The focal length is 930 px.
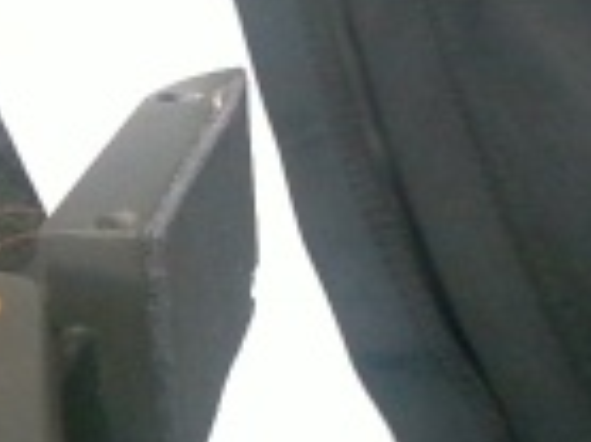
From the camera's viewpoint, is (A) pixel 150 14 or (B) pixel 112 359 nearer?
(B) pixel 112 359

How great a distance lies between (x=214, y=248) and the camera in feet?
0.29

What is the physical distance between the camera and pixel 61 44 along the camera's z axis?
0.18m

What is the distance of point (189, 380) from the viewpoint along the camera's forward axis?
0.261ft

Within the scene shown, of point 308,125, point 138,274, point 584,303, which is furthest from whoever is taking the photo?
point 308,125

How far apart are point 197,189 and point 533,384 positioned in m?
0.07

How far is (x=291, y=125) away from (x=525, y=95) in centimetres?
3.8

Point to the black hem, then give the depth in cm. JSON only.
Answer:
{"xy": [440, 350], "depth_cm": 13.3}

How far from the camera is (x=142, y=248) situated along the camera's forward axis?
0.07m

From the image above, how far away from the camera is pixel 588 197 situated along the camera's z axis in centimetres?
13.4

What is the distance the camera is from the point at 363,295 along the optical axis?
140 mm

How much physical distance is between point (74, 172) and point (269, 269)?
0.134ft

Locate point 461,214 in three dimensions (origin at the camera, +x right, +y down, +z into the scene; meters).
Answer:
(0.025, -0.001, 0.139)

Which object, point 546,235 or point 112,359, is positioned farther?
point 546,235

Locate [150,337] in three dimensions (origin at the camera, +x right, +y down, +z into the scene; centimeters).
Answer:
(-1.1, 0.9, 7.4)

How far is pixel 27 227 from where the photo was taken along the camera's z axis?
220mm

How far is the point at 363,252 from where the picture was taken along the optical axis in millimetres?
142

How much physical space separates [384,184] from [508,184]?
19 mm
